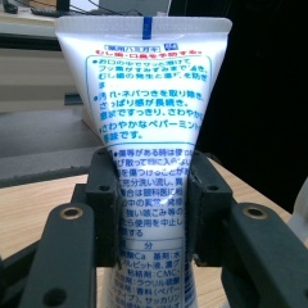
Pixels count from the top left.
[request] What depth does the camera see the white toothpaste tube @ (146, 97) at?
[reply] 9.0 cm
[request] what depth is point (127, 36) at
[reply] 9.6 cm
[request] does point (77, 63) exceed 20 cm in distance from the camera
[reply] no
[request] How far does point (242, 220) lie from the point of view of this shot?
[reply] 7.2 cm
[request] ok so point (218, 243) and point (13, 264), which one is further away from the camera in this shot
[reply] point (218, 243)
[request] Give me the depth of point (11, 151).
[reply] 139.3 cm
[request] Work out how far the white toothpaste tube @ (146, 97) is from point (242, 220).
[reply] 4.6 cm
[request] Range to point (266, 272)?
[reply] 5.6 cm
